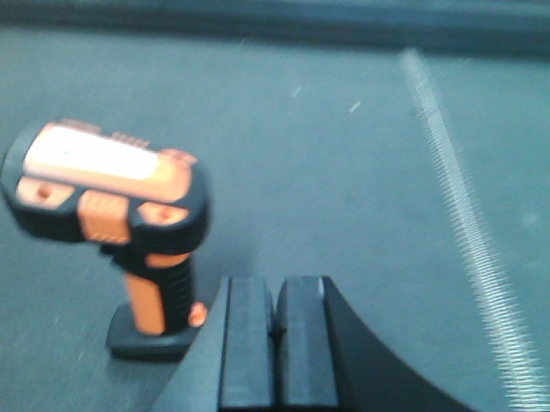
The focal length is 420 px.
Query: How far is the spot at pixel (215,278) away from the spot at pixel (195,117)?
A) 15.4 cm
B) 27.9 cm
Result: B
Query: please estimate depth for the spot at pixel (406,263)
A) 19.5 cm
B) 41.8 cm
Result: B
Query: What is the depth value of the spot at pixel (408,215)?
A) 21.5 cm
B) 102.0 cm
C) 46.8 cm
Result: C
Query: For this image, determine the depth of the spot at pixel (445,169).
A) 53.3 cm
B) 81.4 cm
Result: A
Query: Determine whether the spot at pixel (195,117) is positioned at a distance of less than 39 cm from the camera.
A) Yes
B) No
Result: B
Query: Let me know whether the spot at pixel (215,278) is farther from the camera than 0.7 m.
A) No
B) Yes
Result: A
